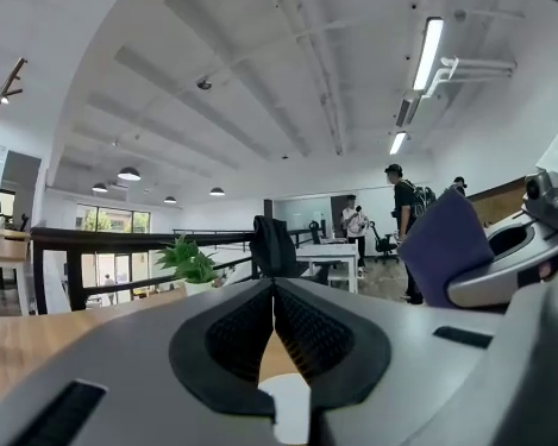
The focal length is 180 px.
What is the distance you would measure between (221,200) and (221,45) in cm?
484.7

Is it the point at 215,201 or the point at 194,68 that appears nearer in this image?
the point at 194,68

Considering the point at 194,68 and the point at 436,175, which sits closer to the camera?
the point at 194,68

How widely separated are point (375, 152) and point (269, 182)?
3581 mm

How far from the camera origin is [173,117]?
333.8cm

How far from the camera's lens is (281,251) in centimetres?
151.0

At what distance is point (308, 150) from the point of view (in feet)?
17.897

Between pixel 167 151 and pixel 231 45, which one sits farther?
pixel 167 151

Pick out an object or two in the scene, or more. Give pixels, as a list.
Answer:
- plate [292,409]

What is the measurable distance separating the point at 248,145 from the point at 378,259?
16.311ft

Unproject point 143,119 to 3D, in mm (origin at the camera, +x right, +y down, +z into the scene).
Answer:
(-3260, -2362, 3178)

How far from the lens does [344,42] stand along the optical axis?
1.648 metres

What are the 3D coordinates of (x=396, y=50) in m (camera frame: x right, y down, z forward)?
(1.795, -2.429, 1.625)

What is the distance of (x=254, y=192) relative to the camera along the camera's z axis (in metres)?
5.971

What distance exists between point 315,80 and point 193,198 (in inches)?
225.61

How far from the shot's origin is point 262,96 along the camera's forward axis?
2.916 meters

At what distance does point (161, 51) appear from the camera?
1672 millimetres

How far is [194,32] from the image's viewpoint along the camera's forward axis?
4.463 feet
